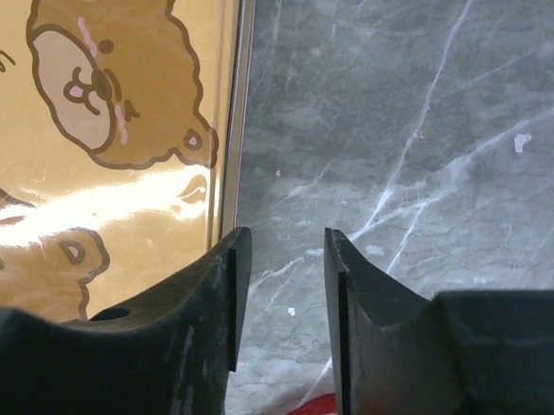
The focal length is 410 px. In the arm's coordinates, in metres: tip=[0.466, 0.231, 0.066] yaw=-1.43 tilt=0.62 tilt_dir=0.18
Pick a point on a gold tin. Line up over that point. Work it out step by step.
Gold tin: pixel (69, 72)
Going straight down, the gripper lands at: (294, 197)
Error right in the image ≈ -0.062 m
Error up in the image ≈ 0.057 m
Image right, in the arm's axes = (cos(yaw), sin(yaw)) = (cos(-1.43), sin(-1.43)) = (0.140, -0.990)
Image up, in the arm's axes = (-sin(yaw), cos(yaw)) = (0.990, 0.140)
Move = error right × image right + error up × image up = -0.062 × (0.140, -0.990) + 0.057 × (0.990, 0.140) = (0.048, 0.069) m
Target = tip + move = (0.466, 0.231) + (0.048, 0.069) = (0.514, 0.300) m
Distance to move = √(0.048² + 0.069²) = 0.084 m
Lined up already (within 0.02 m)? 0.084 ≥ 0.02, so no
